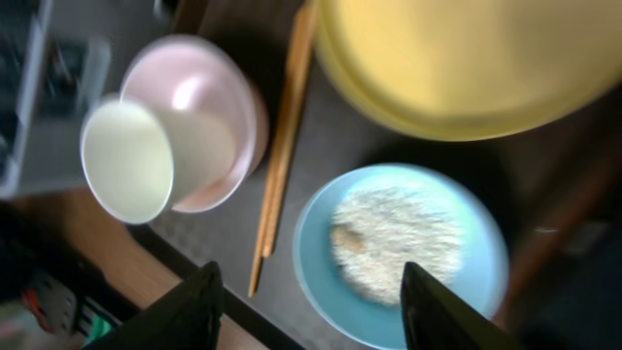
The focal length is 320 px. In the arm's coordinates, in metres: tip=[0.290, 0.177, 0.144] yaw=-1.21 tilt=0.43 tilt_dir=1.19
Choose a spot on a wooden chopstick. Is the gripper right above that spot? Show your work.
Wooden chopstick: at (298, 54)
Where the gripper would land: (371, 195)
Gap right in the picture ≈ -0.057 m
Gap up in the picture ≈ 0.101 m
Picture right, in the arm's axes = (cos(yaw), sin(yaw)) = (cos(-1.21), sin(-1.21)) = (0.353, -0.936)
Picture up, in the arm's axes = (-sin(yaw), cos(yaw)) = (0.936, 0.353)
Move = gap right × picture right + gap up × picture up = -0.057 × (0.353, -0.936) + 0.101 × (0.936, 0.353) = (0.074, 0.089) m
New position = tip + move = (0.290, 0.177) + (0.074, 0.089) = (0.364, 0.266) m
Distance to move = √(0.074² + 0.089²) = 0.116 m
Lined up (within 0.02 m)? 0.116 ≥ 0.02, so no
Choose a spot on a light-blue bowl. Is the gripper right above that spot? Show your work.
Light-blue bowl: at (367, 321)
Where the gripper would land: (371, 195)
Gap right in the picture ≈ 0.003 m
Gap up in the picture ≈ -0.090 m
Picture right, in the arm's axes = (cos(yaw), sin(yaw)) = (cos(-1.21), sin(-1.21)) = (0.353, -0.936)
Picture up, in the arm's axes = (-sin(yaw), cos(yaw)) = (0.936, 0.353)
Move = gap right × picture right + gap up × picture up = 0.003 × (0.353, -0.936) + (-0.090) × (0.936, 0.353) = (-0.083, -0.035) m
New position = tip + move = (0.290, 0.177) + (-0.083, -0.035) = (0.207, 0.142) m
Distance to move = √((-0.083)² + (-0.035)²) = 0.090 m
Lined up (within 0.02 m)? 0.090 ≥ 0.02, so no
